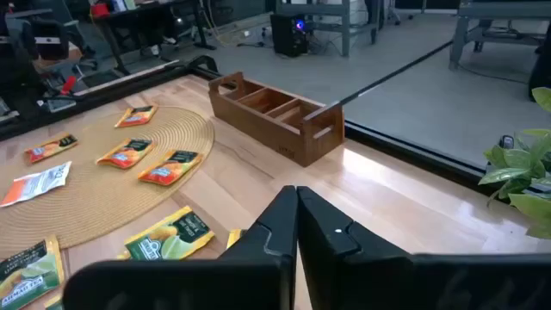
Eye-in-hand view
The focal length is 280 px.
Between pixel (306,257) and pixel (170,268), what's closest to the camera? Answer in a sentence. I'd say pixel (170,268).
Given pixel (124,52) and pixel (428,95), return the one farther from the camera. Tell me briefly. Probably pixel (124,52).
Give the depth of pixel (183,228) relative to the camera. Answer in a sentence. The camera is 0.30m from pixel (183,228).
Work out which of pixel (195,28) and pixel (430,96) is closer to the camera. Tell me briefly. Pixel (430,96), by the look of it.
